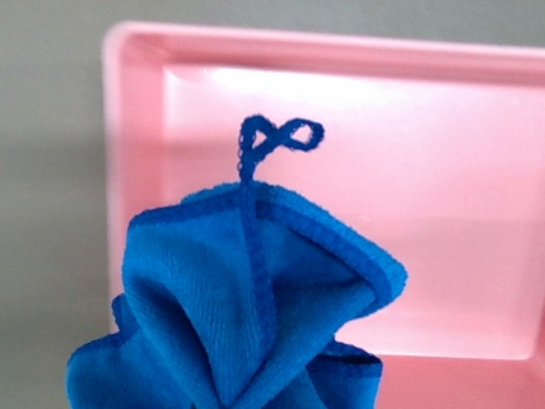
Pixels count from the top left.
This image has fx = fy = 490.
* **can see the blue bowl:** N
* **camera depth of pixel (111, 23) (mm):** 331
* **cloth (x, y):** (234, 322)
